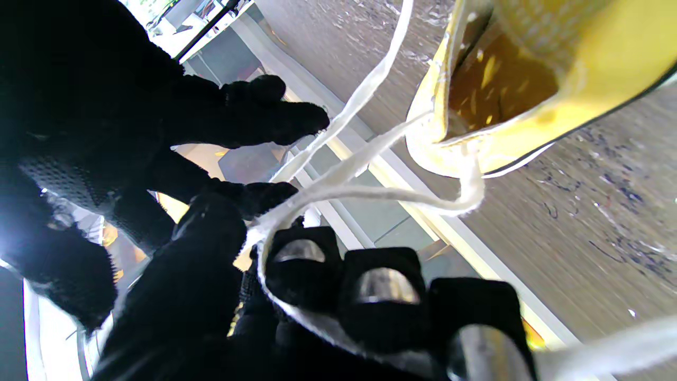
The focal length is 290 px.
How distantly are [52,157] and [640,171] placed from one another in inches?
9.87

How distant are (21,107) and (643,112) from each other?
0.752 ft

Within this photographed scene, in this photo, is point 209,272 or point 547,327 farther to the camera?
point 547,327

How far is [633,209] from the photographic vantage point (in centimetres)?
15.4

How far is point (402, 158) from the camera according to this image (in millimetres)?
543

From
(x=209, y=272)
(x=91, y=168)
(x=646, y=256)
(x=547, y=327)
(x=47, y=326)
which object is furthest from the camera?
(x=47, y=326)

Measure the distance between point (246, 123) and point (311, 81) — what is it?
0.651m

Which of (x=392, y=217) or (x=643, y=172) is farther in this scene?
(x=392, y=217)

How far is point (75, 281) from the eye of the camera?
8.4 cm

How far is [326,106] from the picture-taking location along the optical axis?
68.5cm

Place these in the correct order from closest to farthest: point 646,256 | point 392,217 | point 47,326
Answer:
point 646,256, point 392,217, point 47,326

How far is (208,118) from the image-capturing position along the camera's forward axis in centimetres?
14.0

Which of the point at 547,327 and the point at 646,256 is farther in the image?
the point at 547,327

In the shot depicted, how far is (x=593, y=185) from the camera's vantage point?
168 mm

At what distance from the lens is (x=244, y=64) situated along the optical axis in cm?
87.8

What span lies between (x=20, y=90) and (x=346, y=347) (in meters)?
0.125

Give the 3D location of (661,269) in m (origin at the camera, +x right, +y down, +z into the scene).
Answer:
(0.193, 0.037, 0.163)

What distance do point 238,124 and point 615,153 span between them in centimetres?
18.7

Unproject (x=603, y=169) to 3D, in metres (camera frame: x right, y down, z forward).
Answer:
(0.149, -0.020, 0.154)

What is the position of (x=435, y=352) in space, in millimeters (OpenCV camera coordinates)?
(23, 32, 62)

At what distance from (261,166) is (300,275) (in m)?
0.646

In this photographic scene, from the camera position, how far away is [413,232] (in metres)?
0.509

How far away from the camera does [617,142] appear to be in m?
0.135
